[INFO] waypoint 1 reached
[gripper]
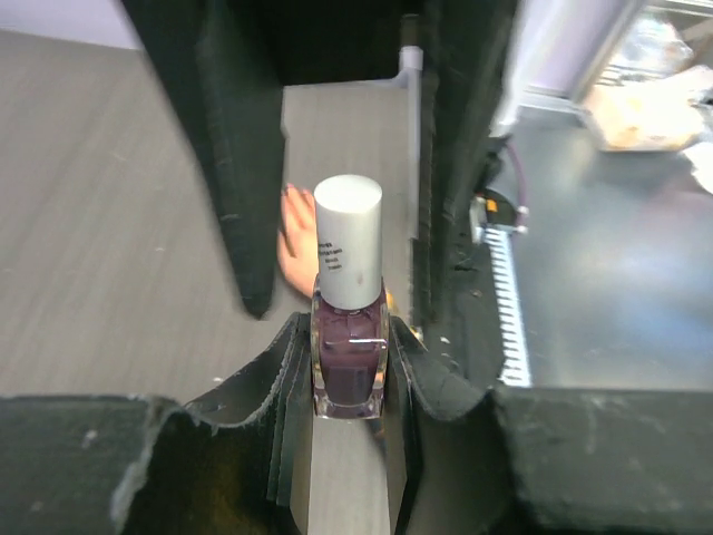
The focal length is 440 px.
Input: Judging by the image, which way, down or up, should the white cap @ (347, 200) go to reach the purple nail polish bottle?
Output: Down.
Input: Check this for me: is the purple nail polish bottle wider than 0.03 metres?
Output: No.
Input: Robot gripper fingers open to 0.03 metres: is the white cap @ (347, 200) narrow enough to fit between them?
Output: Yes.
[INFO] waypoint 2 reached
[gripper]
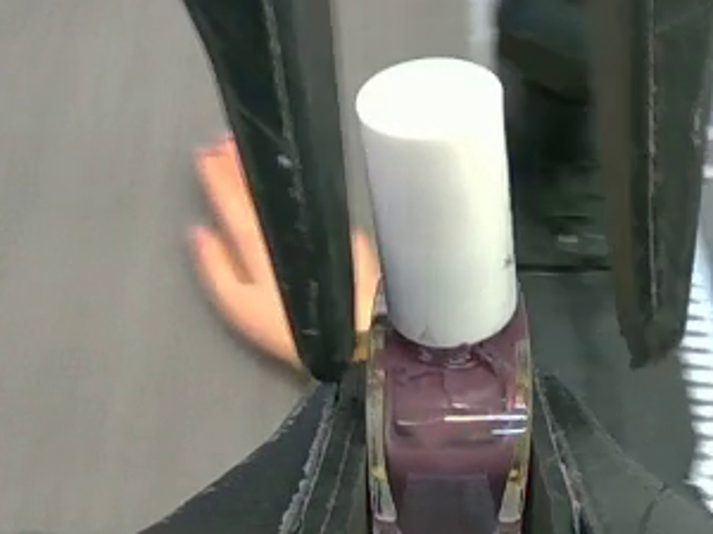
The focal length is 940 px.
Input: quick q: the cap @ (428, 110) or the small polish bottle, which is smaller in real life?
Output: The cap.
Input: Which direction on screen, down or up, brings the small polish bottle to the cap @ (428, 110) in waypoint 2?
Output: Up.
